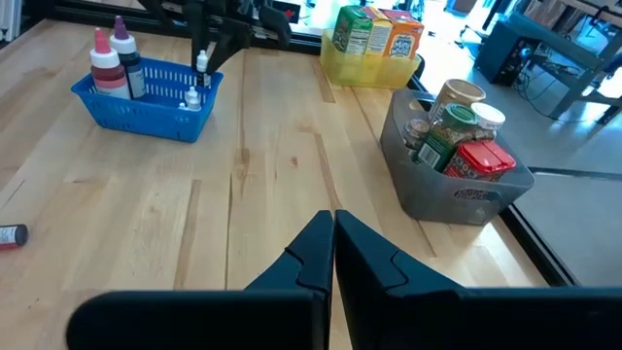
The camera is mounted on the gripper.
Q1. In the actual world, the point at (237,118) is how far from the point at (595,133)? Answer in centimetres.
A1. about 354.4 centimetres

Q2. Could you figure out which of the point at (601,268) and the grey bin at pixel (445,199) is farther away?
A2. the point at (601,268)

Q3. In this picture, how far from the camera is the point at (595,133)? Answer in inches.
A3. about 110.2 inches

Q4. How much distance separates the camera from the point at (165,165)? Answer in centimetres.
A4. about 38.2 centimetres

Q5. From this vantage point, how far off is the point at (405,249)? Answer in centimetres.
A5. about 35.8 centimetres

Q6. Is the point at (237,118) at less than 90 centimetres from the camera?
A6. yep

